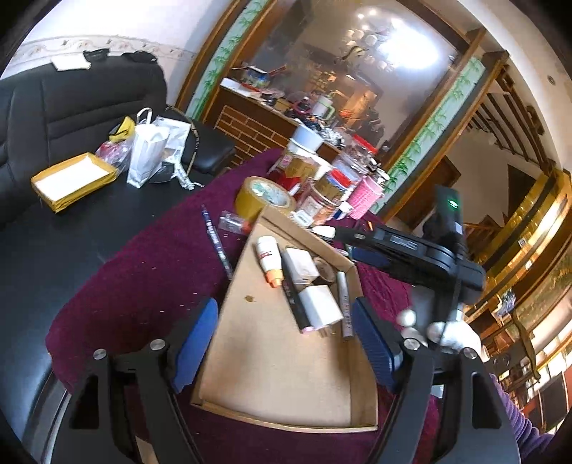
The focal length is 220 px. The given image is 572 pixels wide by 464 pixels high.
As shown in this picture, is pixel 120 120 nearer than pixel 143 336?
No

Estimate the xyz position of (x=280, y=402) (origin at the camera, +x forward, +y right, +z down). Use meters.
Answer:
(0.177, -0.005, 0.163)

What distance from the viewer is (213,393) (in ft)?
0.495

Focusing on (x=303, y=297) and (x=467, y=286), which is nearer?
(x=467, y=286)

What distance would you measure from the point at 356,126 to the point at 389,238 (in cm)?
139.8

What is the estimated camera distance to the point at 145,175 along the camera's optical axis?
70.8 cm

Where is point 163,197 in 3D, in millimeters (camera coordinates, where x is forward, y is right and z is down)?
(767, -479, -170)

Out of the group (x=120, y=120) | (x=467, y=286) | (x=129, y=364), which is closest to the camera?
(x=129, y=364)

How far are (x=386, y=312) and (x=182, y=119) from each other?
136.9cm

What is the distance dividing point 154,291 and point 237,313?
0.310 feet

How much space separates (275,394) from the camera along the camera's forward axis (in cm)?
18.1

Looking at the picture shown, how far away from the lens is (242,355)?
0.195 m

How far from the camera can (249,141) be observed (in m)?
1.292

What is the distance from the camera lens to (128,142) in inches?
25.86

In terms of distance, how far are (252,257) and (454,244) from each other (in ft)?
0.821

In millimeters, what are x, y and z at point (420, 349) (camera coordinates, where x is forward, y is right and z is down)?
(68, 54, 44)

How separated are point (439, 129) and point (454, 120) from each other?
15.1cm

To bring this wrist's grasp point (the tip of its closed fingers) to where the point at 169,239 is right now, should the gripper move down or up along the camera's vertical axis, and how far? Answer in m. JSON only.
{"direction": "up", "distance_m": 0.036}

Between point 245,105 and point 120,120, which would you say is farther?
point 245,105

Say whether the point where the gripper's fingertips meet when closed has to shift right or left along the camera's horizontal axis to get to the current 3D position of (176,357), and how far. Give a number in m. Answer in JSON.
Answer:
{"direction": "left", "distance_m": 0.040}

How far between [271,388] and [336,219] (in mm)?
503

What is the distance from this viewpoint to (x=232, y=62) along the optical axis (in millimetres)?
1026

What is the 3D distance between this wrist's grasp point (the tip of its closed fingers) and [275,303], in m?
0.145

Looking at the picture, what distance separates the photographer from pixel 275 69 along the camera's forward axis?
102.9 centimetres

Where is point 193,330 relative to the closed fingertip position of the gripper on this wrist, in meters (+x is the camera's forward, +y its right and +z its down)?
(-0.047, -0.039, 0.004)

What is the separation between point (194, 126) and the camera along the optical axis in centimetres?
112.8

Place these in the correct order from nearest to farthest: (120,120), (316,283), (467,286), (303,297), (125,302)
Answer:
(467,286), (125,302), (303,297), (316,283), (120,120)
